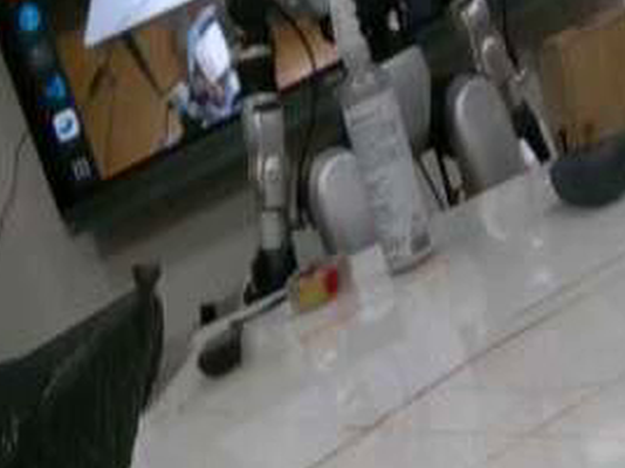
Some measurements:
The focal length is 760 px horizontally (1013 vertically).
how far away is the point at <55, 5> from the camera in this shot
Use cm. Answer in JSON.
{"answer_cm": 251.9}

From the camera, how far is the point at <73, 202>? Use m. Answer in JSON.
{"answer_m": 2.620}

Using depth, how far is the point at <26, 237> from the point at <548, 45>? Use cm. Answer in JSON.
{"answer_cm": 182.8}

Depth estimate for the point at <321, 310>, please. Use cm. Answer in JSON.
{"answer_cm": 80.9}

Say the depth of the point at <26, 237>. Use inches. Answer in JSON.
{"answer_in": 108.7}

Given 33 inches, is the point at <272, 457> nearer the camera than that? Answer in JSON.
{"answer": true}

